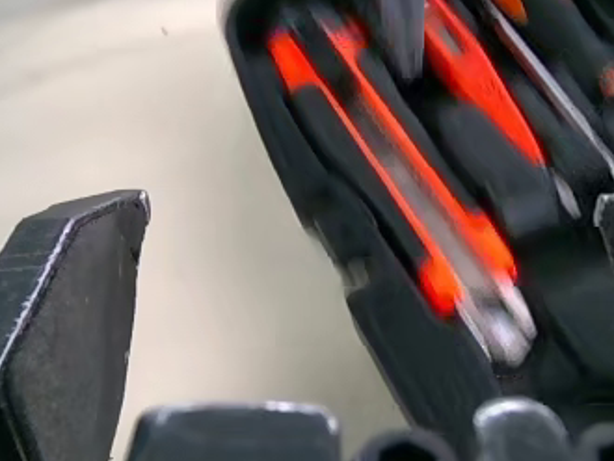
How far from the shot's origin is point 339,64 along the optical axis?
25.6 centimetres

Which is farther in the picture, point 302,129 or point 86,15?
point 86,15

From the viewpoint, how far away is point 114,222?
0.09 m

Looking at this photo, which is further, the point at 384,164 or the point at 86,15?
the point at 86,15

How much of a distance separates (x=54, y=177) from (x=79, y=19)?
3.33 inches

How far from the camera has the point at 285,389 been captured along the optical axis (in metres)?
0.22

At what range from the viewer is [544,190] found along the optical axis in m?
0.22

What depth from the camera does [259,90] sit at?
248mm

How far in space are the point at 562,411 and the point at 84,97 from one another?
20.6 centimetres

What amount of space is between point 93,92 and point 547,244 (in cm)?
18.0

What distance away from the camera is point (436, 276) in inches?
8.26

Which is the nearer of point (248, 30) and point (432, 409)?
point (432, 409)

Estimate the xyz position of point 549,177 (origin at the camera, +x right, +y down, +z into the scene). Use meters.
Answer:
(0.075, -0.017, 0.227)

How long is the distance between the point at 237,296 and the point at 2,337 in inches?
6.94

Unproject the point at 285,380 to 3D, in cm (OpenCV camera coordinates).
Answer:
(-0.6, 4.4, 22.2)

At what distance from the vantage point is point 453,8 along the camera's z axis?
0.27 m

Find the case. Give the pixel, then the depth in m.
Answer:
[298, 197], 0.224 m

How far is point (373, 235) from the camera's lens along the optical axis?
214mm
